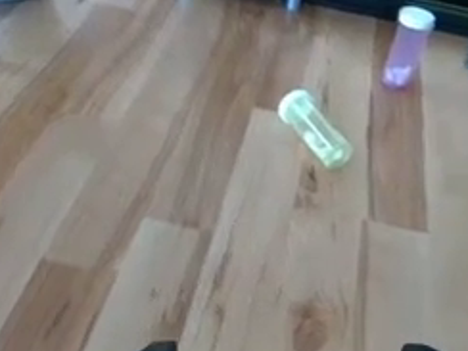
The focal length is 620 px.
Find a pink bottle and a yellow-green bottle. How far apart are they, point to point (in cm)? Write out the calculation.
Pink bottle: at (417, 22), depth ≈ 48.2 cm
Yellow-green bottle: at (302, 116), depth ≈ 44.8 cm
Difference across the image ≈ 12.4 cm
Depth difference = 48.2 − 44.8 = 3.4 cm
Straight-line distance = √(difference across the image² + depth difference²) = √(12.4² + 3.4²) = 12.9 cm
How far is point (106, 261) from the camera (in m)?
0.348
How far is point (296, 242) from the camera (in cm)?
37.9
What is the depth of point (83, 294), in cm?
33.0
